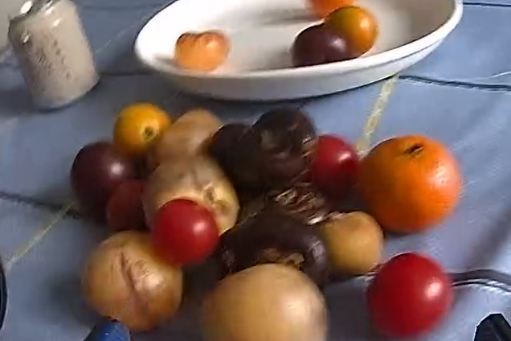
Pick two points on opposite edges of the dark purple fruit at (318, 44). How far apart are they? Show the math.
Physical span ~ 3.4 cm
Edge pixels: (292, 48), (345, 40)
Apparent span = sqrt((345 - 292)**2 + (48 - 40)**2) = 54 px
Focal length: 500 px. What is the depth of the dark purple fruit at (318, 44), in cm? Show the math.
Distance from the camera = focal length * physical span / apparent span = 500 * 3.4 / 54 = 31.5 cm
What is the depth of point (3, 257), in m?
0.25
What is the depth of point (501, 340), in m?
0.09
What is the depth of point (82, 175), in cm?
25.2
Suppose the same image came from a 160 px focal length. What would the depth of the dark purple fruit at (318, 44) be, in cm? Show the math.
Distance from the camera = focal length * physical span / apparent span = 160 * 3.4 / 54 = 10.1 cm
